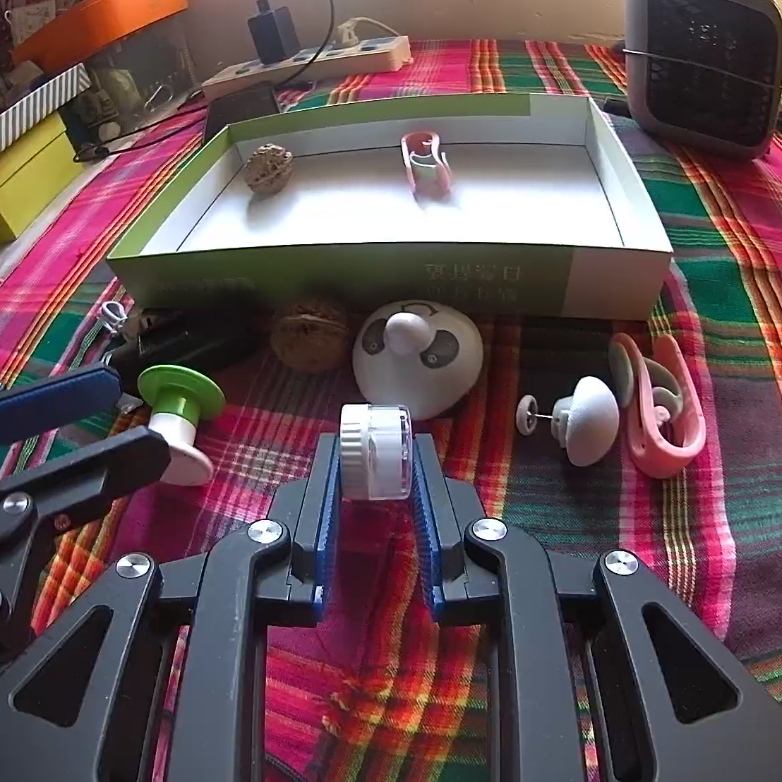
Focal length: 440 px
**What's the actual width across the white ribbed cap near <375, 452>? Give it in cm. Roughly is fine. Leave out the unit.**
2

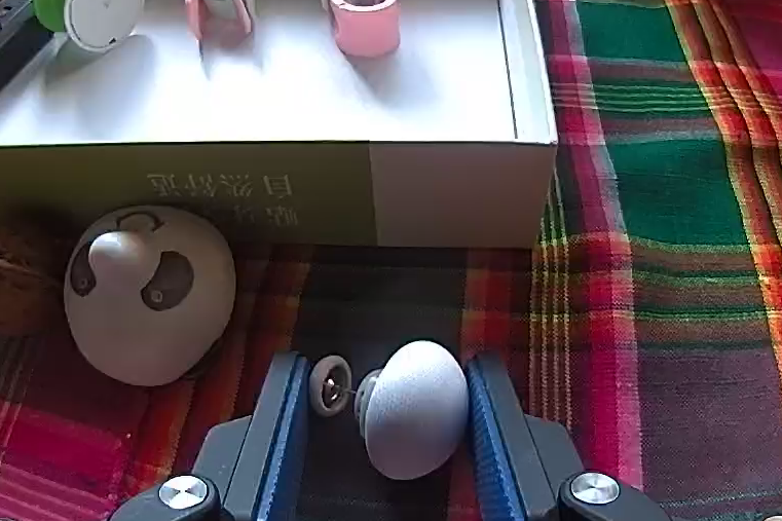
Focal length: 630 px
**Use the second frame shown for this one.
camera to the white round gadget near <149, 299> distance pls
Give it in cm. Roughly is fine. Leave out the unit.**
12

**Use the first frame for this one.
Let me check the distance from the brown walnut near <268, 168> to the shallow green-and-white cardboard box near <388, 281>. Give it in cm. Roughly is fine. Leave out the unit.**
13

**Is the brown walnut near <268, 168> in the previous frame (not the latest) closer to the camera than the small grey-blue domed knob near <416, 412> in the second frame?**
no

